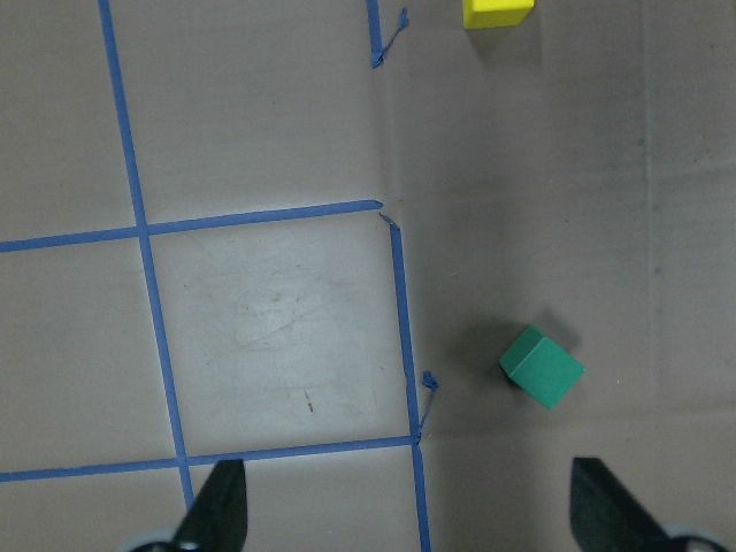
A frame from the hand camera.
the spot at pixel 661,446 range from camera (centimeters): 53.4
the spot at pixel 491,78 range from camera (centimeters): 48.2
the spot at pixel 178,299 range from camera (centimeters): 51.9
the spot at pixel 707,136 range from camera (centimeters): 48.6
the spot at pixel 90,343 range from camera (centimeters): 52.7
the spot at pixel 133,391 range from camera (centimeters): 53.4
